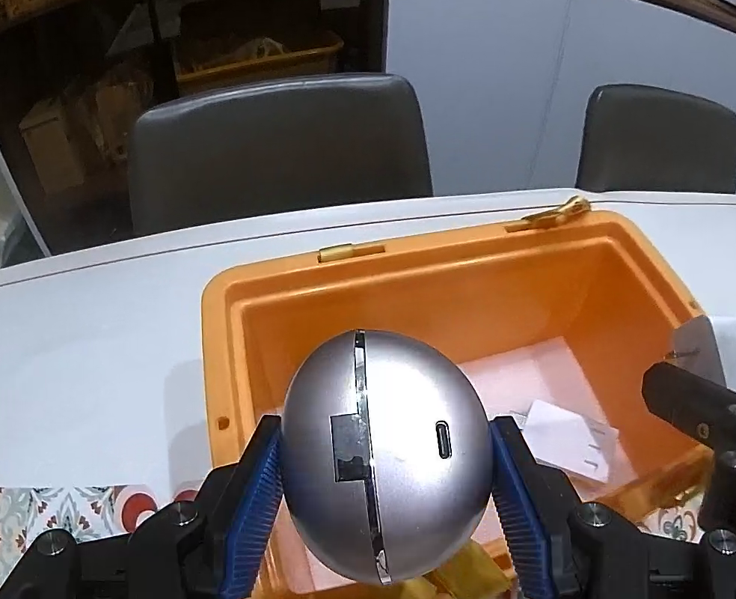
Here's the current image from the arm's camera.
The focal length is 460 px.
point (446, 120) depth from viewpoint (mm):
899
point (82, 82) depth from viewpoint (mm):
826
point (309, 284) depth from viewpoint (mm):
264
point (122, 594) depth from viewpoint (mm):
60
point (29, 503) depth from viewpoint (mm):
285
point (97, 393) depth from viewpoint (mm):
361
